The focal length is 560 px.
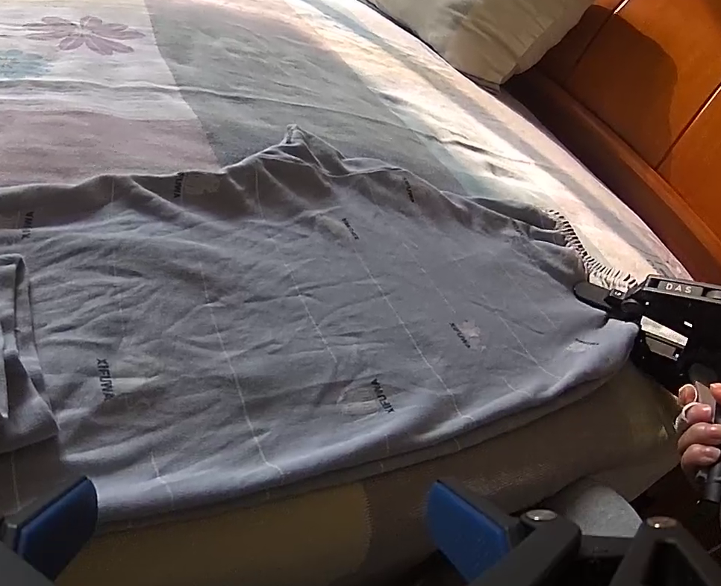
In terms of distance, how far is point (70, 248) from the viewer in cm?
21.6

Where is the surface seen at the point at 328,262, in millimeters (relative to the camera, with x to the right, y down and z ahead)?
(-17, -17, 303)

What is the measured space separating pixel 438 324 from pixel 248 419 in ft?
0.462

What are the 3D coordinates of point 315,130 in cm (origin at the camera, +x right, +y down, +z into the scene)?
(-3.3, -13.0, 43.3)

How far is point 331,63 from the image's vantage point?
2.002ft

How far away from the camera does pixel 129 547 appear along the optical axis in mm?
150

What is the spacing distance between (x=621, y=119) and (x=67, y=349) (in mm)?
957

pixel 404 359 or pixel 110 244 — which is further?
pixel 404 359

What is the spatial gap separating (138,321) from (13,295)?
0.170ft

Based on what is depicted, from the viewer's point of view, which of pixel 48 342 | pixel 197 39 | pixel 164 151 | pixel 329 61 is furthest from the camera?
pixel 329 61

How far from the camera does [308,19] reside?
0.736 meters

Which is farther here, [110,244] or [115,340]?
[110,244]

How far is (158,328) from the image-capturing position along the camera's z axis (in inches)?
8.33

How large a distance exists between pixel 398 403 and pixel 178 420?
10.4 centimetres

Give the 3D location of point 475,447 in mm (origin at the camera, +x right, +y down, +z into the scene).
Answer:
(58, 74, 264)

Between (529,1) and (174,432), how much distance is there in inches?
37.17

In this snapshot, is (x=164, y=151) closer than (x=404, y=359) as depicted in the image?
No

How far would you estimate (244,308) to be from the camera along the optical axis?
0.803 feet

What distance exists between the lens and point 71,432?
6.43 inches

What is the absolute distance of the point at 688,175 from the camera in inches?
30.75

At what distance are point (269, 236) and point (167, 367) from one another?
0.370 feet

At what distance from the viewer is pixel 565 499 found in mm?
299

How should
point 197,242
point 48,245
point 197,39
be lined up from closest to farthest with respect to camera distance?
point 48,245
point 197,242
point 197,39
